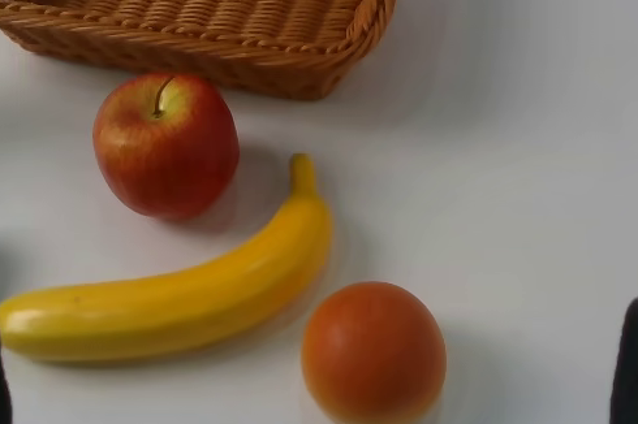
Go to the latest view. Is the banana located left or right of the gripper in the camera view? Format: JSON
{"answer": "left"}
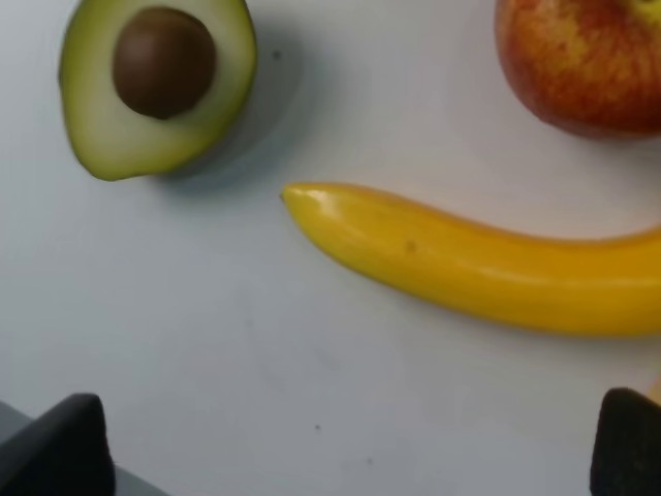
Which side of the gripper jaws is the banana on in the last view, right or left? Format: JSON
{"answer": "right"}
